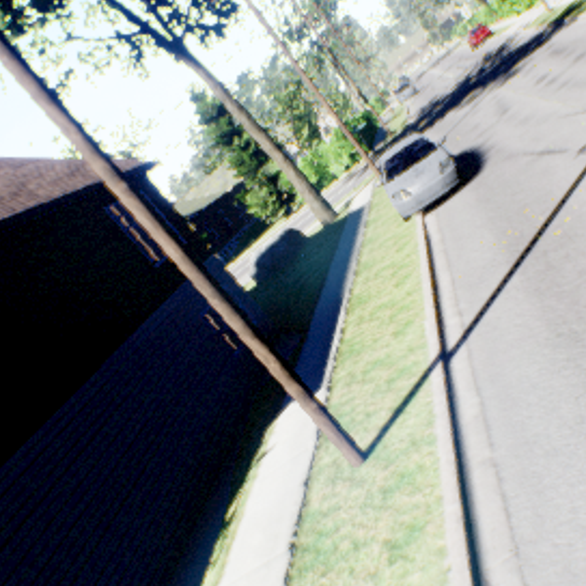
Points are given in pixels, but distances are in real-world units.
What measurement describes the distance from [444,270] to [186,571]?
7.09 metres

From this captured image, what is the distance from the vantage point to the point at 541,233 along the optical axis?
34.7 ft

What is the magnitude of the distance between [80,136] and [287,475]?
16.4ft

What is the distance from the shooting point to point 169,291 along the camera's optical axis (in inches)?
741

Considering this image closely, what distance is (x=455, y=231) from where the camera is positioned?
47.1 ft

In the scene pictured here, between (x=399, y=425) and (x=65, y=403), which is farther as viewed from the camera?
(x=65, y=403)

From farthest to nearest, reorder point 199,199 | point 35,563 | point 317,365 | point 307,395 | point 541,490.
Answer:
point 199,199 → point 317,365 → point 35,563 → point 307,395 → point 541,490

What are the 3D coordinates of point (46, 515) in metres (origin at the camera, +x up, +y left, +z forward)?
(-3.53, 3.83, 10.90)

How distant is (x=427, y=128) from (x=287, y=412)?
88.5 feet

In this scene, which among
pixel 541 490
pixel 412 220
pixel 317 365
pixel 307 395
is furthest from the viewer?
pixel 412 220

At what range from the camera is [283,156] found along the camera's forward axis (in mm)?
30057

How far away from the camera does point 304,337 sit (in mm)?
15353

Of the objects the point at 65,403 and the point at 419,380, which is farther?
the point at 65,403

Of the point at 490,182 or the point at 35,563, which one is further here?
the point at 490,182

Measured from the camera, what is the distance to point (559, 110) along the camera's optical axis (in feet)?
56.1

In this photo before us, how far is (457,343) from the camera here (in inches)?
365

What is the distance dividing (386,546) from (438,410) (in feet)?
6.62

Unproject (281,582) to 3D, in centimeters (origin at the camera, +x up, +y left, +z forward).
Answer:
(-300, 10, 696)

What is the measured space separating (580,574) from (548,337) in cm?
357

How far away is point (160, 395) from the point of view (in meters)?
15.5

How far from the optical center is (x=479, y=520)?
18.8 feet

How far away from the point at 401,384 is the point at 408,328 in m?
1.91

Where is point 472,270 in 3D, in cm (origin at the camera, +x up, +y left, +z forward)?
(35, -306, 1145)
